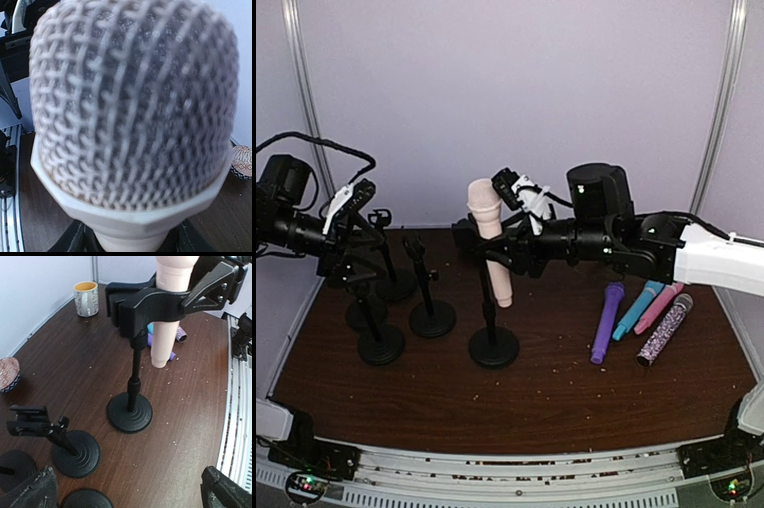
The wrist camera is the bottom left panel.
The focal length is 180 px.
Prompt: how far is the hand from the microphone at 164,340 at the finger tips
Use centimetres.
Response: roughly 15.6 centimetres

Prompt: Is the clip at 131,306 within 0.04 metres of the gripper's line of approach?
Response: nope

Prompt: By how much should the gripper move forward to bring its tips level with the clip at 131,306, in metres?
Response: roughly 0.090 metres

